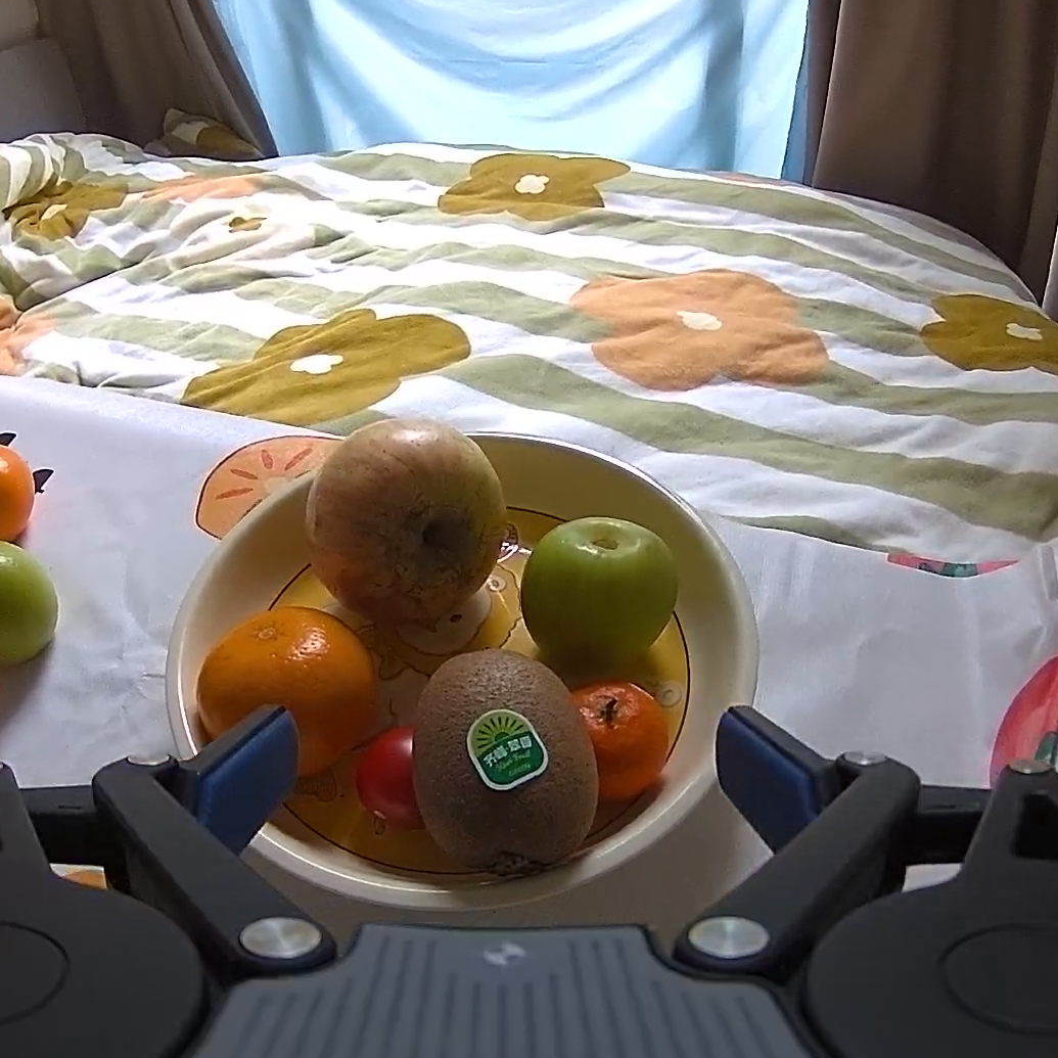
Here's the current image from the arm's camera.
Wiping the photo from its right edge toward its left edge, which gets reached sooner, the brownish apple @ 405,533 or the small tangerine @ 625,737?
[A] the small tangerine [B] the brownish apple
A
Tallying items from right to left across the image, does the brownish apple @ 405,533 get tallied before the green apple @ 599,589?
[A] yes [B] no
B
